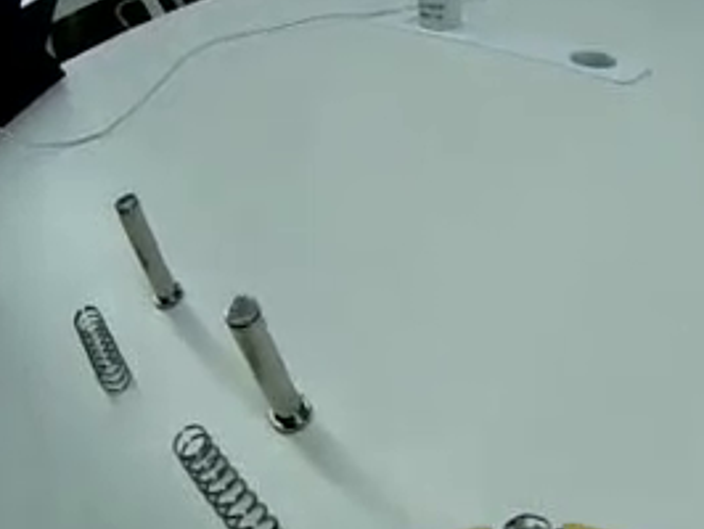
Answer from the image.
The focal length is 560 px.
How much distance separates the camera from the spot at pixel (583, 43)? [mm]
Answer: Approximately 454 mm.
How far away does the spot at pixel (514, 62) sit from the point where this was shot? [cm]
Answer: Depth: 43.2 cm.
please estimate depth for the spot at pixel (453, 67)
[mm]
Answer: It's 437 mm away.
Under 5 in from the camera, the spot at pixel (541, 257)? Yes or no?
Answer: no
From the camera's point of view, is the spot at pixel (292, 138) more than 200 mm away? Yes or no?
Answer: yes
